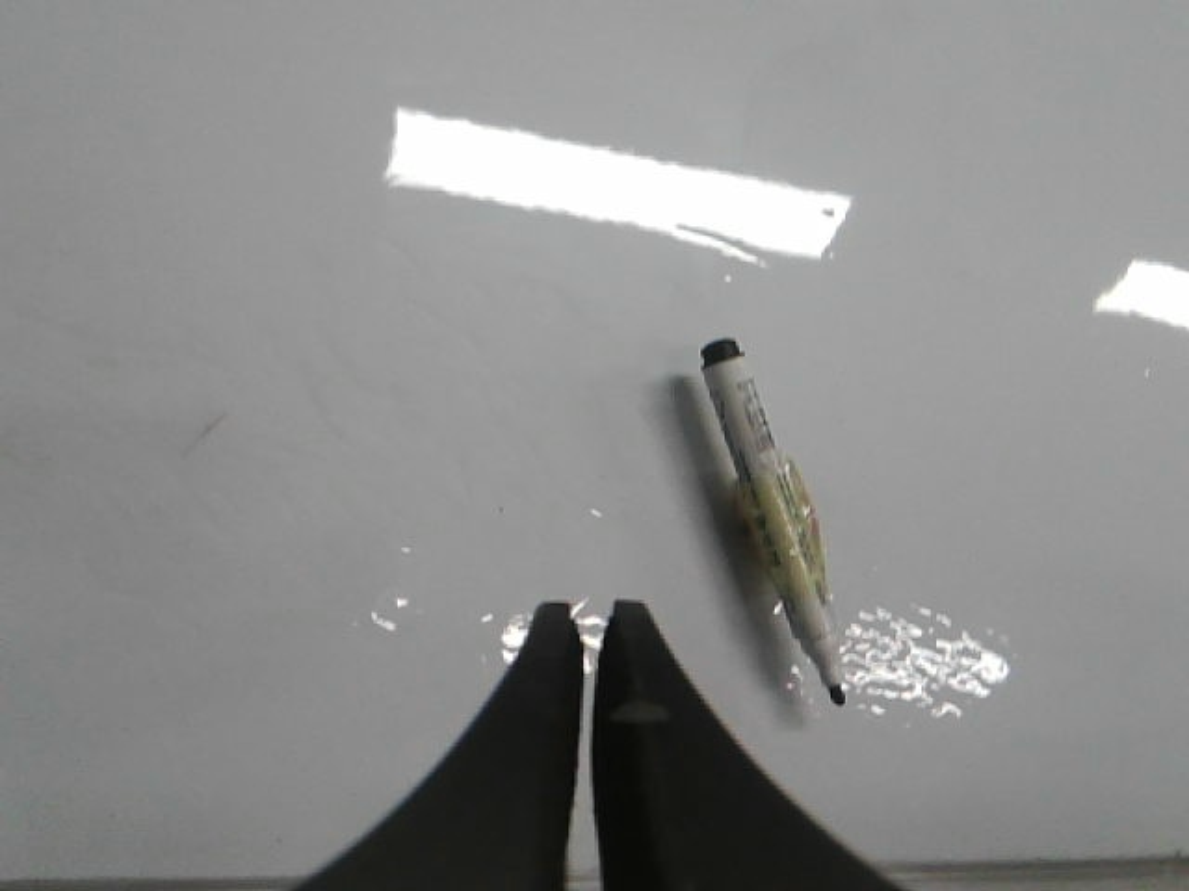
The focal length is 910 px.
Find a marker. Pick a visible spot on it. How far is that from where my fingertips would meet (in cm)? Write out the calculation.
Where the fingertips would meet: at (592, 668), depth ≈ 11.6 cm
Marker: at (783, 518), depth ≈ 30.3 cm
Ahead = object depth − fingertip depth = 30.3 − 11.6 = 18.7 cm
Right of the fingertips ≈ 6.2 cm
Down from the fingertips ≈ 0.4 cm
Distance = √(ahead² + right² + down²) = √(18.7² + 6.2² + 0.4²) = 19.7 cm
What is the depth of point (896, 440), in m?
0.355
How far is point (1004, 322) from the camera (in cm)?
38.0
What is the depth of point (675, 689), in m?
0.091
